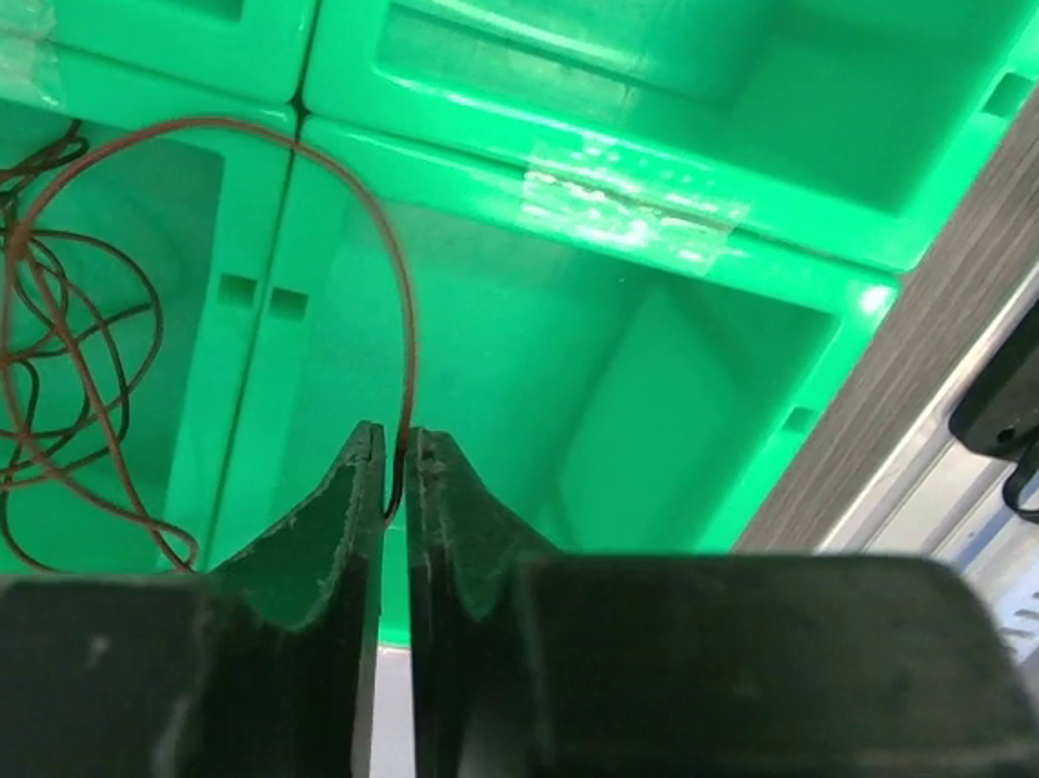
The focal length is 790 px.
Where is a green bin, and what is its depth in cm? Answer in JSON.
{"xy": [761, 60], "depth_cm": 19.9}
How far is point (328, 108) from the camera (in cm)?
12.7
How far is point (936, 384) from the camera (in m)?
0.266
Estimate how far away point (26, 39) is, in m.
0.118
